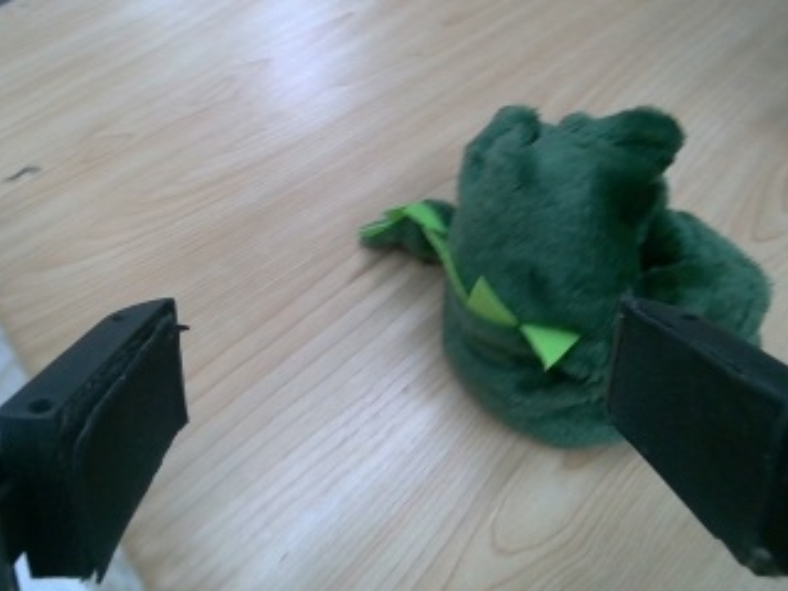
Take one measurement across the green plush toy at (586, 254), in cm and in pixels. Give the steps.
Real size ≈ 9.2 cm
Endpoints: (449, 354), (665, 199)
Size in pixels = √((665 - 449)² + (354 - 199)²) = 266 px
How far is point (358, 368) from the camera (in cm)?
23.1
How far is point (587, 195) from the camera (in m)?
0.152
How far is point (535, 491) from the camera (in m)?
0.202
